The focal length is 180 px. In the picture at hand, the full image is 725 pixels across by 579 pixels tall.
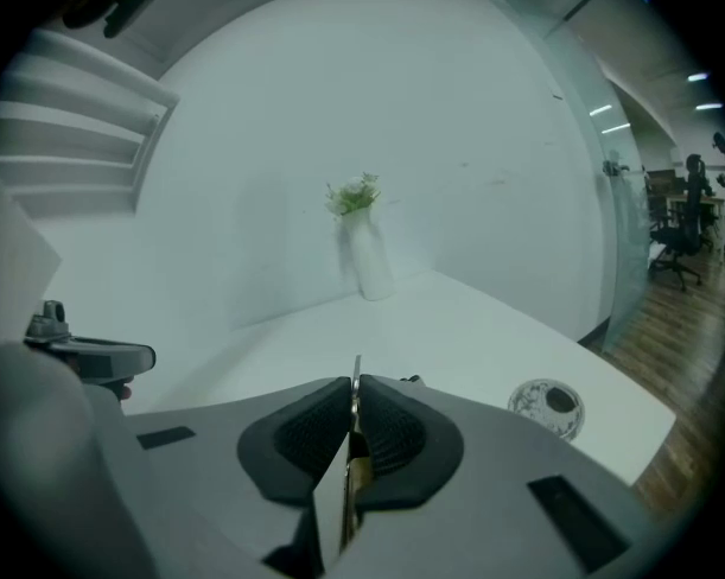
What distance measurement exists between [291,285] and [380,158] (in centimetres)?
50.5

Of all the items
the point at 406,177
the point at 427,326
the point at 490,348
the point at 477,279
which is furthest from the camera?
the point at 477,279

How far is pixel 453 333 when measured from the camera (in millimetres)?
242

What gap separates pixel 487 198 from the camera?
0.484 meters

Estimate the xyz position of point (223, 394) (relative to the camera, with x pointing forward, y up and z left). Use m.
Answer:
(0.270, -0.208, 0.272)

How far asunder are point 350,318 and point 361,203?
27.0 cm

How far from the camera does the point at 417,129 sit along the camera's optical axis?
44.2 cm

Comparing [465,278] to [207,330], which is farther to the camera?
[207,330]

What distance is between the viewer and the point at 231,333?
61.7 cm

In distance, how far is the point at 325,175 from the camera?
497mm

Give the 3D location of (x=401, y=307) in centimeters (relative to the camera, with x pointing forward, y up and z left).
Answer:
(38.4, -4.0, -8.5)

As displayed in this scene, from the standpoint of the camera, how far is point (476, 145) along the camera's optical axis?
1.441 ft

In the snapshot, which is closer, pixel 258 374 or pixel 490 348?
pixel 490 348

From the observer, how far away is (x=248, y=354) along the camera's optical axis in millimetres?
403

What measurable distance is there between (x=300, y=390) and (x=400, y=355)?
0.617ft

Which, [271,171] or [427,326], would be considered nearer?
[427,326]

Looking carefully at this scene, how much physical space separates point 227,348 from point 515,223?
1.059m

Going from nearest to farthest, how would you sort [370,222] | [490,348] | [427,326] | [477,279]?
[490,348], [427,326], [370,222], [477,279]

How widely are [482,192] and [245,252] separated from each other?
0.838 m

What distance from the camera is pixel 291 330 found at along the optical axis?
1.546 feet

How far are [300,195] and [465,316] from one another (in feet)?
1.837

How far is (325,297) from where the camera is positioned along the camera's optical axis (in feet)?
1.966

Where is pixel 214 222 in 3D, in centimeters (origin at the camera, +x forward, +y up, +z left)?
(54.1, 25.5, 56.4)
